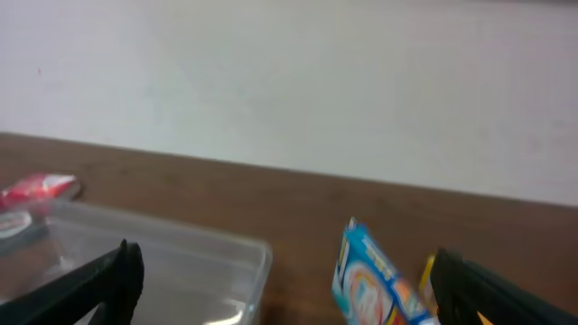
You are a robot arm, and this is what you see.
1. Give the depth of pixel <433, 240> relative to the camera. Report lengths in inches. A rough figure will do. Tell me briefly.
Pixel <433, 240> sits 19 inches from the camera.
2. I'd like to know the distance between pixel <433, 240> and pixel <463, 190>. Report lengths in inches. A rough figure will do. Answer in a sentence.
Measured in 3D, the distance from pixel <433, 240> to pixel <463, 190> is 8 inches.
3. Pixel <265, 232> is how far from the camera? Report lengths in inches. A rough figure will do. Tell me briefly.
The camera depth at pixel <265, 232> is 19 inches.
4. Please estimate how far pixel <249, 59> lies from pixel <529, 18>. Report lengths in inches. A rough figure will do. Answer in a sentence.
The vector from pixel <249, 59> to pixel <529, 18> has a length of 18 inches.
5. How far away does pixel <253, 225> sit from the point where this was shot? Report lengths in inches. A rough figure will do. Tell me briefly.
The camera sees pixel <253, 225> at a depth of 19 inches.
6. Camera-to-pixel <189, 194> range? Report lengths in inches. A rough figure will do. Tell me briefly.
The photo places pixel <189, 194> at a depth of 22 inches.
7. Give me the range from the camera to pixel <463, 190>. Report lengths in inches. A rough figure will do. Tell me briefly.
Pixel <463, 190> has a depth from the camera of 24 inches.
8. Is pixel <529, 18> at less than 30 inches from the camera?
yes
